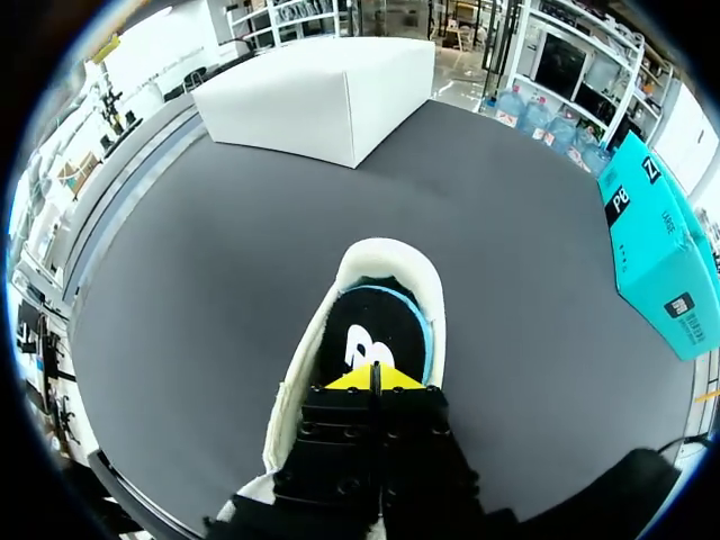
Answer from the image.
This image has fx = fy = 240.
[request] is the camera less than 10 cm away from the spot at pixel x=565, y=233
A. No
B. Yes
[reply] A
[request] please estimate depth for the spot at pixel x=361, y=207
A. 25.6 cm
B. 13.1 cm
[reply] A
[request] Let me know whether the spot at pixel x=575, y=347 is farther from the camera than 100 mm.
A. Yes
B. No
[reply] A
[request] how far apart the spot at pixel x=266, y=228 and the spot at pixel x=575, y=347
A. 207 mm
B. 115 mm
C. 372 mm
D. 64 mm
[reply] C
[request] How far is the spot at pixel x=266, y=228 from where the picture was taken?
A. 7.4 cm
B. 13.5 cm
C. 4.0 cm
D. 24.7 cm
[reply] D
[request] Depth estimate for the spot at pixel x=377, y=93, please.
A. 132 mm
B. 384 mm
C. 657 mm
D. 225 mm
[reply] D
